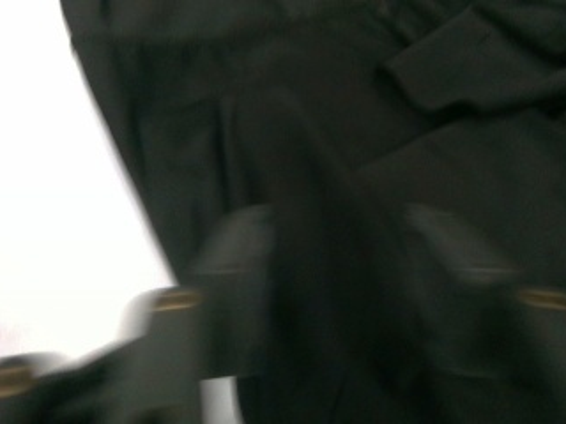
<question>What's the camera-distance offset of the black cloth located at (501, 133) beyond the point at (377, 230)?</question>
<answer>The black cloth located at (501, 133) sits 41 millimetres further back.</answer>
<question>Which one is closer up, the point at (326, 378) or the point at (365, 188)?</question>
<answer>The point at (326, 378) sits closer.</answer>
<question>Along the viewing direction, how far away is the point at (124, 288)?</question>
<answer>About 140 millimetres.</answer>
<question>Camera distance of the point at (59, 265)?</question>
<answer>Roughly 142 millimetres.</answer>
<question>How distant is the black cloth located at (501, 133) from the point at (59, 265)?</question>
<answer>That's roughly 203 millimetres.</answer>
